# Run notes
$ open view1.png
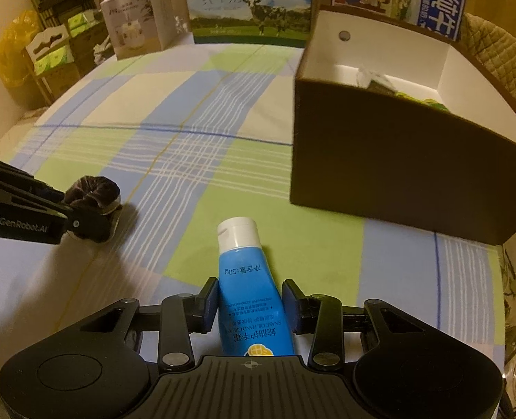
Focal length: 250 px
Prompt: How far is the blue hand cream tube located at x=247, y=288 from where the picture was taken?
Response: 0.129 m

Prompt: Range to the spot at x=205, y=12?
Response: 0.441 m

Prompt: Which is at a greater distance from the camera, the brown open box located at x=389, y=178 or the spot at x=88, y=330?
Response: The brown open box located at x=389, y=178

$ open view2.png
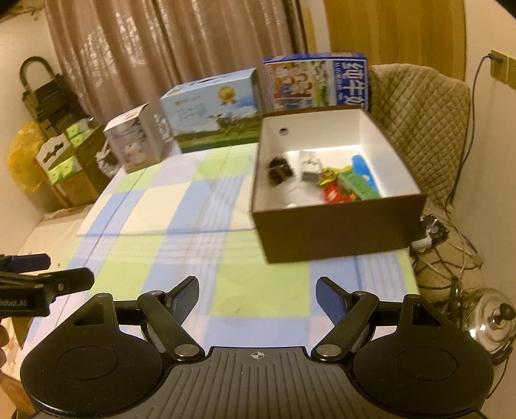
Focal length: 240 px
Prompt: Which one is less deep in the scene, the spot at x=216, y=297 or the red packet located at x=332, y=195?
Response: The spot at x=216, y=297

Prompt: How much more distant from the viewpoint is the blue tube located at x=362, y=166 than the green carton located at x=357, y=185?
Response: 0.092 m

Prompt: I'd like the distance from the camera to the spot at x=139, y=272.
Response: 0.430 m

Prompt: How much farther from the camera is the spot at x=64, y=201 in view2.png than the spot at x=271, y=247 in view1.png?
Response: 1.015 m

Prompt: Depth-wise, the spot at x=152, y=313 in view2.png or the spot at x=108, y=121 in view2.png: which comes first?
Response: The spot at x=152, y=313 in view2.png

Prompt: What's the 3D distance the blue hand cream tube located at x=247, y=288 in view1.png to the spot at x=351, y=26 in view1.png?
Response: 0.440 m

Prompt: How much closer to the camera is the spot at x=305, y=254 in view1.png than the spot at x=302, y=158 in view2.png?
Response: 0.298 m

